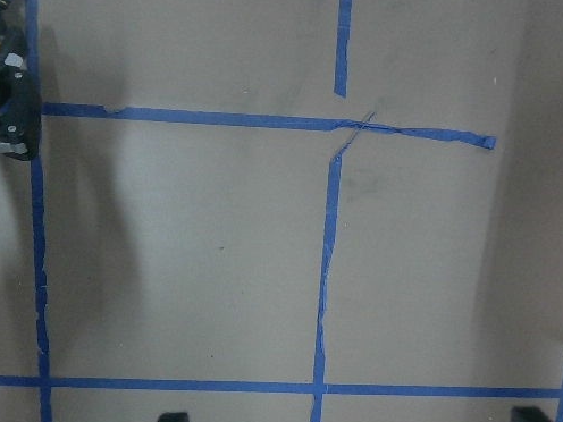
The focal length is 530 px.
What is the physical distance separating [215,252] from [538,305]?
0.294m

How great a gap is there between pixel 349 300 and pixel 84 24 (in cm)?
31.0

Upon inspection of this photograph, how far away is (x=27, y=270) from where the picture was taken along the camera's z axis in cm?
45.2

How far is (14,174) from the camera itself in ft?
1.442

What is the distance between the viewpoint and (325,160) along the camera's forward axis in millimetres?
441

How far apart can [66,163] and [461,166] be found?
32.7cm

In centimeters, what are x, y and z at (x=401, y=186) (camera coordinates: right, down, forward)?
(10.2, -2.1, 44.5)

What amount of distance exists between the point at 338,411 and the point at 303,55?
315mm

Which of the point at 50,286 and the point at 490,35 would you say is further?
the point at 50,286

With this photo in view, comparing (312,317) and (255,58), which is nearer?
(255,58)

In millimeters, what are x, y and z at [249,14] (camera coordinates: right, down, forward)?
(-25, -155, 422)

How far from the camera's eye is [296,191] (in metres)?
0.444

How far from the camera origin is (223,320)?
1.513 ft

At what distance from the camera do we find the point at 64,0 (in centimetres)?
42.0

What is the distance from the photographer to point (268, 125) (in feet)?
1.430

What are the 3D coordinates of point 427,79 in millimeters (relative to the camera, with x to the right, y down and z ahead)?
(120, -107, 431)

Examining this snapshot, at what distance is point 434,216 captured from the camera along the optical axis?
449mm

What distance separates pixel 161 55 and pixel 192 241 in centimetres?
15.2

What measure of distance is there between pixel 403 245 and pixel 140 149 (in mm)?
235

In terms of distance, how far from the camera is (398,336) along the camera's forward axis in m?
0.466

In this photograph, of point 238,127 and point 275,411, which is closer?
point 238,127
